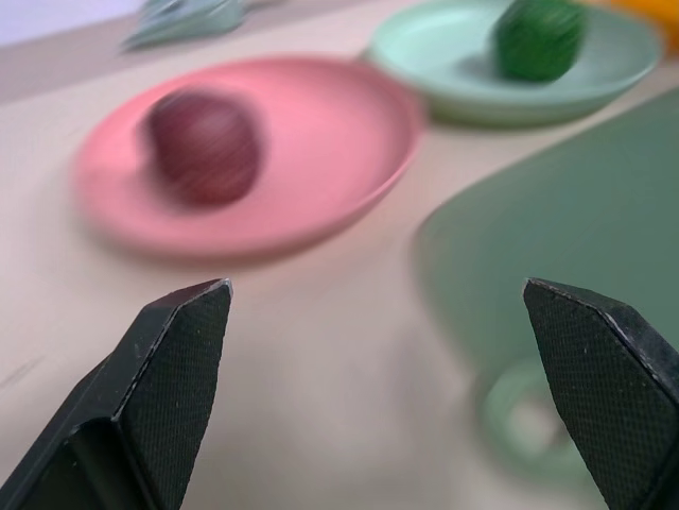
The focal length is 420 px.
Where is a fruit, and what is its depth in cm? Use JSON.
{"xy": [201, 143], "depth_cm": 20.0}
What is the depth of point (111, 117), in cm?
25.8
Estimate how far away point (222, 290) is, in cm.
9.7
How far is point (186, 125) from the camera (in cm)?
19.7
